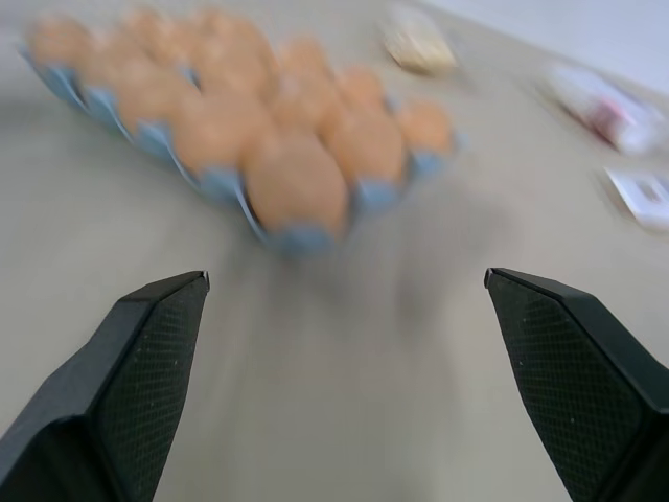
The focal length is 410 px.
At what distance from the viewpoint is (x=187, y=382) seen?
0.295 feet

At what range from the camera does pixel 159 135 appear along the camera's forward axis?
0.597 feet

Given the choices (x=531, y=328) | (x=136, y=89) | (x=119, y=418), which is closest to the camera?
(x=119, y=418)

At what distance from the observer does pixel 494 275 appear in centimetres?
10.1

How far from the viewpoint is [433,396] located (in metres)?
0.143

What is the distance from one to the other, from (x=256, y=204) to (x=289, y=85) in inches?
3.26

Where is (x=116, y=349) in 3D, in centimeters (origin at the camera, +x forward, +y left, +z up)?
(6.3, 3.3, -1.5)

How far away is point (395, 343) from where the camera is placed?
0.525ft

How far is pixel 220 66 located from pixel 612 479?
22.9 cm

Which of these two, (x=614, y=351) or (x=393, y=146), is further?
(x=393, y=146)

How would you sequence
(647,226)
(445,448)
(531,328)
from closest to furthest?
(531,328) → (445,448) → (647,226)

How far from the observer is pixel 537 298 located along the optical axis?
0.080 metres

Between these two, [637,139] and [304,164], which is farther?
[637,139]

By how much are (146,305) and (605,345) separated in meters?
0.076

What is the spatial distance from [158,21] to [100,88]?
7.9cm

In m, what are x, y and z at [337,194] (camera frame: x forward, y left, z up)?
(0.162, -0.003, 0.022)

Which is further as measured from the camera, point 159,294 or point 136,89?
point 136,89

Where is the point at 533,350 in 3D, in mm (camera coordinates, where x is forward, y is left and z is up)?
(82, -41, -20)

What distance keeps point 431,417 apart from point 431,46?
14.59 inches

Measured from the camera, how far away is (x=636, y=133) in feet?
1.133

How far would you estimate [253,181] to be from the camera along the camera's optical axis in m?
0.161

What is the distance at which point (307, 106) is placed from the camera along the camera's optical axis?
0.198m

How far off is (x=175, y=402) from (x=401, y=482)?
0.078 metres
